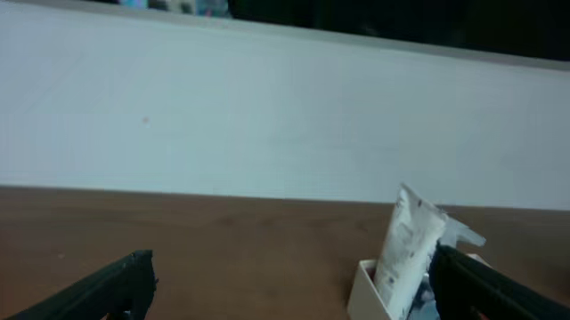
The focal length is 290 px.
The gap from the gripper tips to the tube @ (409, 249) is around 0.261m.
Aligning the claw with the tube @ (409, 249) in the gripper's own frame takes 0.133m right and 0.151m down.
